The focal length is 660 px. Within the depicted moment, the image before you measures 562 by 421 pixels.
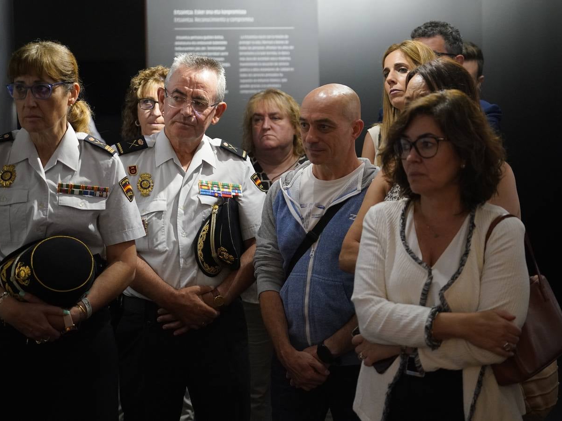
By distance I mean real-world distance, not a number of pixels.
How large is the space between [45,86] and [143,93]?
1.60m

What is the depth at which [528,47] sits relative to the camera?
465 cm

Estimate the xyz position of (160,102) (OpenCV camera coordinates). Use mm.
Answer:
(-571, -513, 3154)

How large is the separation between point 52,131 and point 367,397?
1476 millimetres

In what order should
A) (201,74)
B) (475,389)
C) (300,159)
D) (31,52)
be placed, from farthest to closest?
(300,159) → (201,74) → (31,52) → (475,389)

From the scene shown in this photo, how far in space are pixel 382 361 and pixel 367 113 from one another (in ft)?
9.39

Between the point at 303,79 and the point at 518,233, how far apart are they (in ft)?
9.44

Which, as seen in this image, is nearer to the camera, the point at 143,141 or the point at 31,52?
the point at 31,52

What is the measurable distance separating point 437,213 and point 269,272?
0.88 m

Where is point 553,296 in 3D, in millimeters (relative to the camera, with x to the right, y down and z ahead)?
(817, 259, 1982)

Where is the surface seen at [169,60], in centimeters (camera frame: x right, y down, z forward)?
(-75, -101, 446)

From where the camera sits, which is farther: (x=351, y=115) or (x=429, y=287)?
(x=351, y=115)

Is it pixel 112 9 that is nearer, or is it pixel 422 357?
pixel 422 357

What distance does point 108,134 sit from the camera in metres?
4.51

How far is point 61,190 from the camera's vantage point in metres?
2.44

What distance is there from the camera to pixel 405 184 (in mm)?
2083

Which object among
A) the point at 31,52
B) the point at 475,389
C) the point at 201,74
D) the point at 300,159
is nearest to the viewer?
the point at 475,389

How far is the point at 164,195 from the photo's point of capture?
2.90 metres

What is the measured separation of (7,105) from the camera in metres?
3.63

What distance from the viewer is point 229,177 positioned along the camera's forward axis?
3.02 m

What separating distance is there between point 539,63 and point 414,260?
326 cm

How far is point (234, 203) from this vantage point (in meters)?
2.96

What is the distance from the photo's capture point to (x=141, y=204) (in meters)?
2.89
